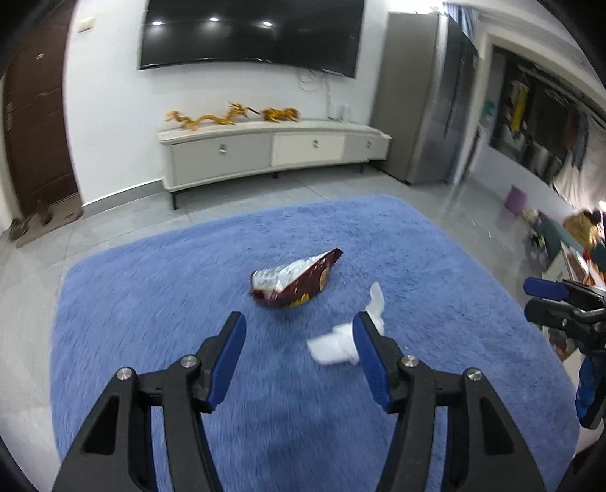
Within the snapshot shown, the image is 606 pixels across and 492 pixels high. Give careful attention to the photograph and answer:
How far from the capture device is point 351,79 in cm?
150.7

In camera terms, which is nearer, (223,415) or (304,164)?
(223,415)

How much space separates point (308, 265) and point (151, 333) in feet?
0.52

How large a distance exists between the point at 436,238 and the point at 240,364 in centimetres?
34.5

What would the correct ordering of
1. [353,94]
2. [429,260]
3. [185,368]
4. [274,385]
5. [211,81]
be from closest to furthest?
1. [185,368]
2. [274,385]
3. [429,260]
4. [211,81]
5. [353,94]

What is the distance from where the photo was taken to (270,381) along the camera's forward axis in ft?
0.52

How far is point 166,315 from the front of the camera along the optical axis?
185mm

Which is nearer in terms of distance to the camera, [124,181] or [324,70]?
[124,181]

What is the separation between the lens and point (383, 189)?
5.491ft

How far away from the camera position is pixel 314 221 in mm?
321

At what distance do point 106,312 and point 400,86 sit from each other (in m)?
2.28

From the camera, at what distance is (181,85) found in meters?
0.93

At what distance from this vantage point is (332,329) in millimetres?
199

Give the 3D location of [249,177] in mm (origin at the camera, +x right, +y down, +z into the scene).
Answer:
(-347, -530, 1508)

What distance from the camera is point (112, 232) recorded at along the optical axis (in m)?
0.94

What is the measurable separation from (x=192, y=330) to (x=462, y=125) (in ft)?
9.39

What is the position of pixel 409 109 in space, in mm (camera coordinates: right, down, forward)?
(935, -1233, 1526)

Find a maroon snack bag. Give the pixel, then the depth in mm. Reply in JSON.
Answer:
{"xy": [294, 279], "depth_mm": 196}
